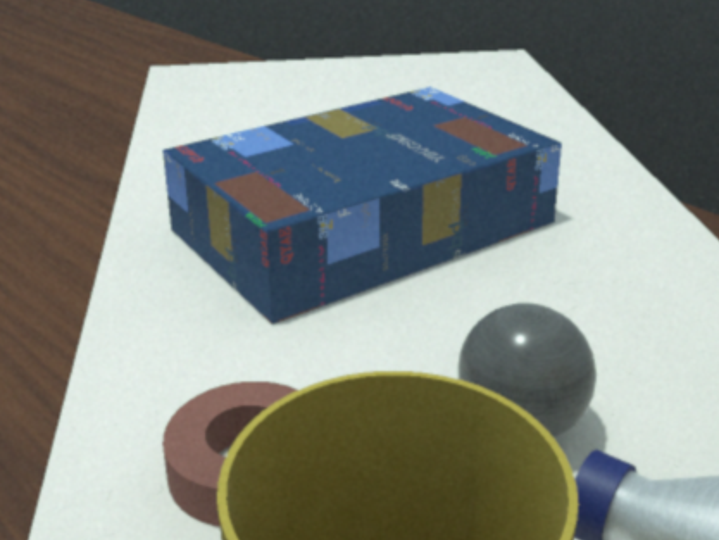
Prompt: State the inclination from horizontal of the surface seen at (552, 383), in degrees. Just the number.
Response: 64

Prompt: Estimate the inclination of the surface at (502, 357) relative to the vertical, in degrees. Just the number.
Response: 41

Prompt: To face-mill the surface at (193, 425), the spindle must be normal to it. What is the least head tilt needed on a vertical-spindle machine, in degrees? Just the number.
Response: 0

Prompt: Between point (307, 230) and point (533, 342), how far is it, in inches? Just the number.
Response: 5.6

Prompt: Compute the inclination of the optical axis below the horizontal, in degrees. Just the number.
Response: 30

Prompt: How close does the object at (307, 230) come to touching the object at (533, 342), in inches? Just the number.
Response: 4.0

